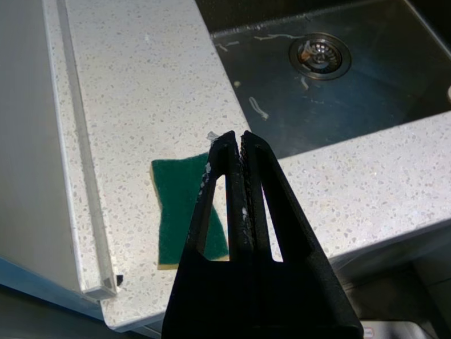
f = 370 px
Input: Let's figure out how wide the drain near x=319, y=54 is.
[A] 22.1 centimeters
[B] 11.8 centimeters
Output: [B]
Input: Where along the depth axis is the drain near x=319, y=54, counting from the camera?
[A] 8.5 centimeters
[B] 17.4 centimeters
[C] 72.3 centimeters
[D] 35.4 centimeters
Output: [C]
